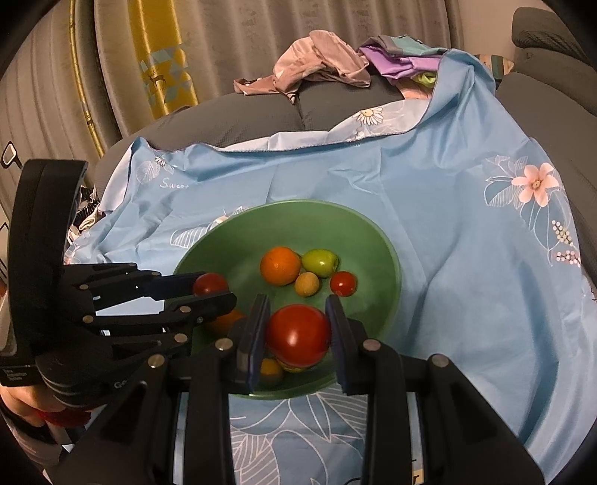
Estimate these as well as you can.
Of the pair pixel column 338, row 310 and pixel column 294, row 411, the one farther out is pixel column 294, row 411.
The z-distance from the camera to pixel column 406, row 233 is 29.6 cm.
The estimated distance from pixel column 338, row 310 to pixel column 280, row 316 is 2.7 cm.
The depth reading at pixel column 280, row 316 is 10.1 cm.
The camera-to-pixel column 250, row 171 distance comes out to 53.3 cm.
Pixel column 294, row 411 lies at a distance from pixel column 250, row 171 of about 50.8 cm.
